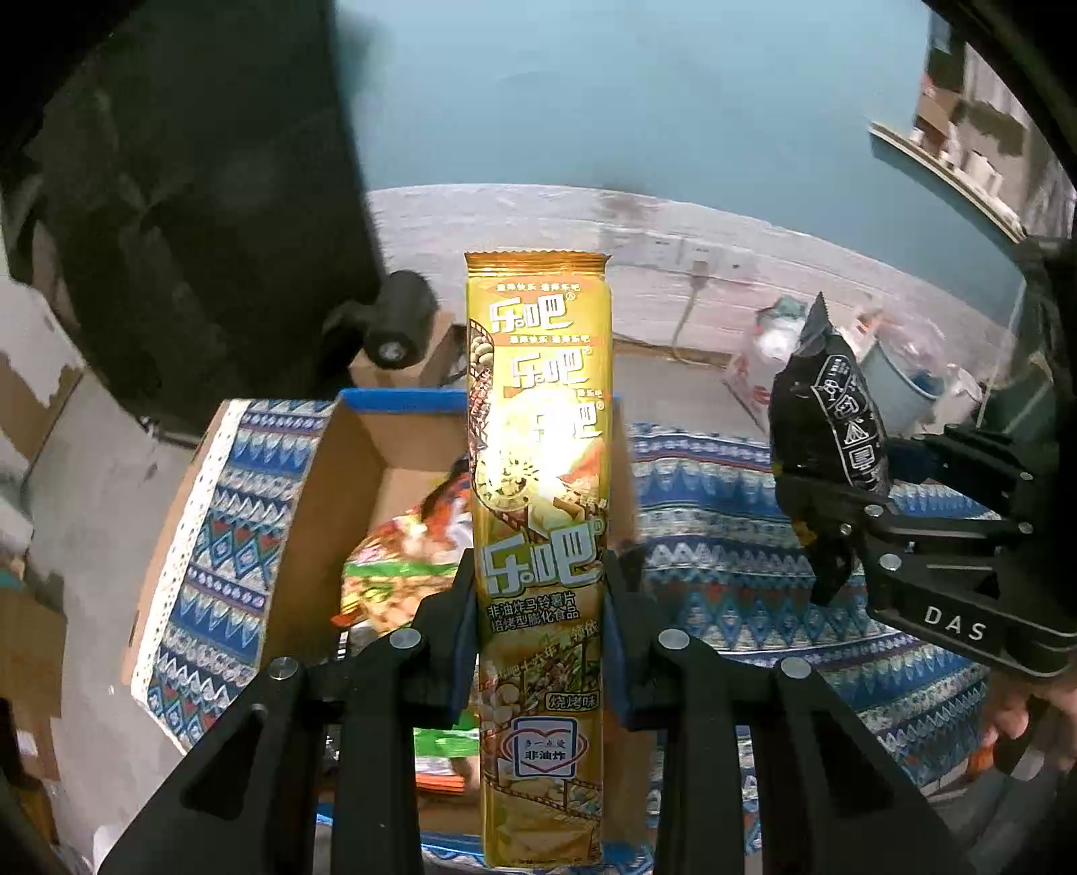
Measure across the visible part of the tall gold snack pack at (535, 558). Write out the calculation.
True size ~ 3.2 cm
Endpoints: (474, 559), (602, 557)
Size in the image = sqrt((602 - 474)**2 + (559 - 557)**2) = 128 px
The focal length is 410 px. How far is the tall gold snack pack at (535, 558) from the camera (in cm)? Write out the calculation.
Depth = focal length * true size / size in the image = 410 * 3.2 / 128 = 10.2 cm
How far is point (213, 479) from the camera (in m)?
0.376
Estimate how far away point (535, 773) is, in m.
0.088
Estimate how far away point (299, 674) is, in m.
0.062
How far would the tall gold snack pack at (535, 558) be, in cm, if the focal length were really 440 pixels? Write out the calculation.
Depth = focal length * true size / size in the image = 440 * 3.2 / 128 = 11.0 cm
